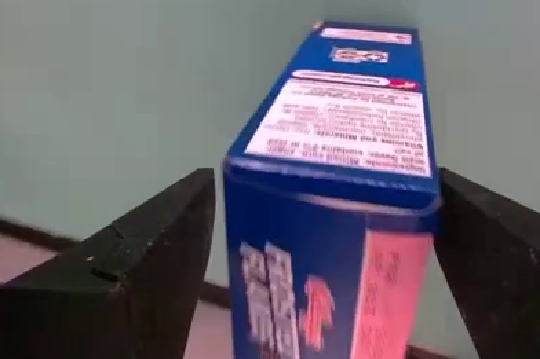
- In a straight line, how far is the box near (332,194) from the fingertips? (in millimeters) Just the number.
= 25
